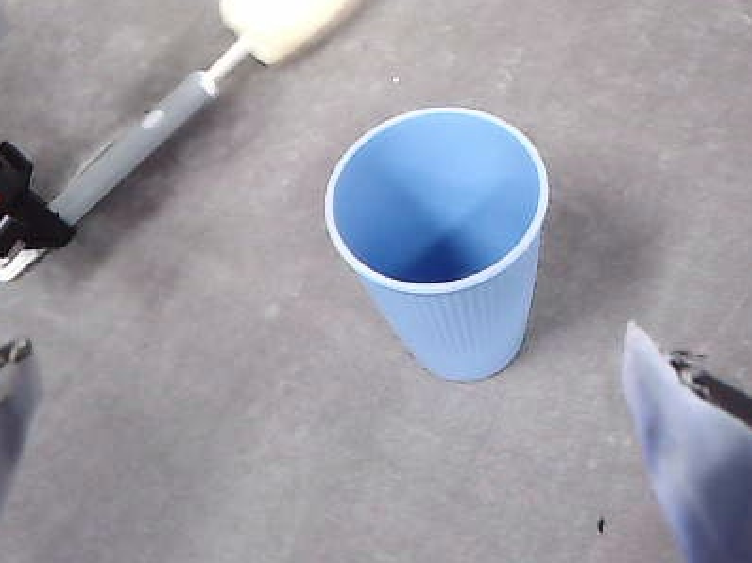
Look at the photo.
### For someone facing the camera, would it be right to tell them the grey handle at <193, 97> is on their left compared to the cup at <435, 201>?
No

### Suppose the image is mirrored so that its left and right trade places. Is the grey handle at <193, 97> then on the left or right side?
Right

